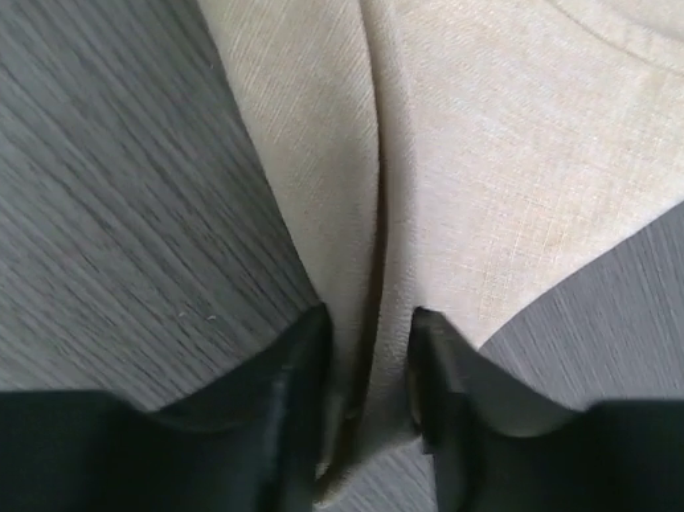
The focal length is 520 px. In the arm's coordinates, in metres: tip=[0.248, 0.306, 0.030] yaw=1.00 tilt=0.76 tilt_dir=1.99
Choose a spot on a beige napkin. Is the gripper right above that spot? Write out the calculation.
Beige napkin: at (471, 115)
Spot straight below the gripper: (374, 323)
Offset right in the picture ≈ 0.039 m
Offset up in the picture ≈ 0.058 m
Picture right, in the arm's axes = (cos(yaw), sin(yaw)) = (cos(1.00), sin(1.00)) = (0.540, 0.841)
Picture up, in the arm's axes = (-sin(yaw), cos(yaw)) = (-0.841, 0.540)
Move = offset right * picture right + offset up * picture up = 0.039 * (0.540, 0.841) + 0.058 * (-0.841, 0.540) = (-0.028, 0.064) m
Goal = tip + move = (0.248, 0.306) + (-0.028, 0.064) = (0.220, 0.370) m
Length of the move = sqrt((-0.028)^2 + 0.064^2) = 0.070 m
Lined up (within 0.02 m)? 0.070 >= 0.02, so no
